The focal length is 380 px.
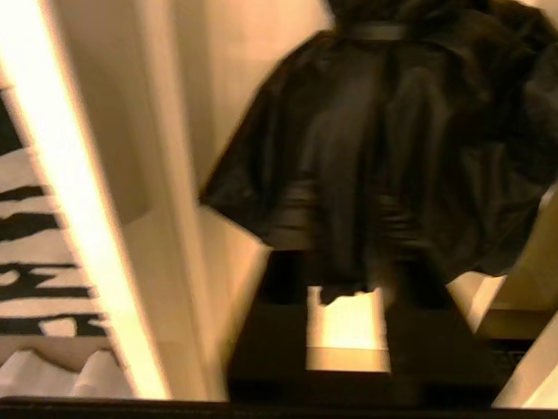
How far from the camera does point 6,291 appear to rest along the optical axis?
2.556 ft

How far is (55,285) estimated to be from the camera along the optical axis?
0.77m

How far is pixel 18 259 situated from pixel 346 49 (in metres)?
0.76

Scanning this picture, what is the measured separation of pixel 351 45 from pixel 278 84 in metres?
0.05

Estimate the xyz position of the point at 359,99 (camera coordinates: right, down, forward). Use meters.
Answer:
(0.037, -0.051, 0.171)

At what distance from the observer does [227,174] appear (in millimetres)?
215

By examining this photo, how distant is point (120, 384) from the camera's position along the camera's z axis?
91.1cm

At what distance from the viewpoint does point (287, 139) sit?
0.669ft

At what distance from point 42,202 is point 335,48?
0.62m

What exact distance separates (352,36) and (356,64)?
17 mm

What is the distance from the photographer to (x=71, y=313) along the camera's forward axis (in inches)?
32.44

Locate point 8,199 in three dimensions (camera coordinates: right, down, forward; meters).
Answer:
(-0.434, -0.015, 0.631)

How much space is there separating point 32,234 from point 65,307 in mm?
208

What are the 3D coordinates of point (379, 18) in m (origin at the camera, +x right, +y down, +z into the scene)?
(0.048, -0.091, 0.175)

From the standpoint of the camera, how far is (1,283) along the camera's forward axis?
761mm

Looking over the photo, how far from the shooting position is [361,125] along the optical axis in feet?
0.57

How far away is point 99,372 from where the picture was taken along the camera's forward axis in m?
0.91
